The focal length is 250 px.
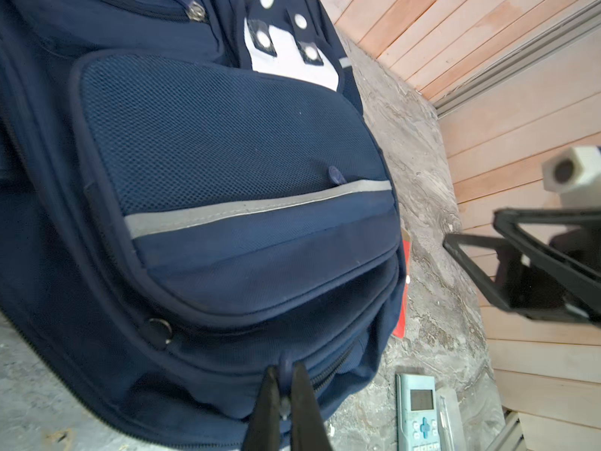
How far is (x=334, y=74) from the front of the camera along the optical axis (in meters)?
0.289

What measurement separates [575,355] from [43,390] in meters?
0.829

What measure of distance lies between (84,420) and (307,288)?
0.526 feet

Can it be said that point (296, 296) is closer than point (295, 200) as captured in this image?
Yes

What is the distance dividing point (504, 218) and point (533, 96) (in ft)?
2.090

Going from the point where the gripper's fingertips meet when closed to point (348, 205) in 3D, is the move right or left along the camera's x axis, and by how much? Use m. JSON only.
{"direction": "right", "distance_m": 0.043}

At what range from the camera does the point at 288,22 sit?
0.266 metres

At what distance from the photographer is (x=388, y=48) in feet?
1.883

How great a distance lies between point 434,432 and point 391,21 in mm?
662

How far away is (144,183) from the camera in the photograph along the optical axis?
0.110 meters

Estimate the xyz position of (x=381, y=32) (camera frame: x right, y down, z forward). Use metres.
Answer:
(0.164, -0.369, 0.537)

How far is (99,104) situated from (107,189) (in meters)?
0.041

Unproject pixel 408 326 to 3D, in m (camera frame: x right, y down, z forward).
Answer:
(0.164, 0.145, 0.395)

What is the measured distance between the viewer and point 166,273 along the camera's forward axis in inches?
3.94

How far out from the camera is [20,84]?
10.9cm

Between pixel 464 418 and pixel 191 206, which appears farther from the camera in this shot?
pixel 464 418

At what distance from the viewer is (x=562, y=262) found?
0.184 metres

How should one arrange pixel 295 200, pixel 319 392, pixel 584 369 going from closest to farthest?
pixel 295 200, pixel 319 392, pixel 584 369

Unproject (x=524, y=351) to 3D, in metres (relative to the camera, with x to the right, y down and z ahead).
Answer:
(0.503, 0.265, 0.595)

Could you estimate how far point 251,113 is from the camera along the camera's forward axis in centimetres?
16.8

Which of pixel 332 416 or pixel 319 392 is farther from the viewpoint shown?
pixel 332 416

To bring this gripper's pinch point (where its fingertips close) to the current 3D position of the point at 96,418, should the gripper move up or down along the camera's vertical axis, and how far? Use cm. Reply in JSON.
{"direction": "down", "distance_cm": 6.2}

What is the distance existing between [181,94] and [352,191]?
0.445 feet

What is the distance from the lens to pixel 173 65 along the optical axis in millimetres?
142

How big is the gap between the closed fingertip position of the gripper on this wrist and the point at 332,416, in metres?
0.224

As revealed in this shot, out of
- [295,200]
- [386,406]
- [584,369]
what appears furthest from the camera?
[584,369]

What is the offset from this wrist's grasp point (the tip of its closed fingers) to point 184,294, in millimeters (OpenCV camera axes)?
(-41, -26, 9)
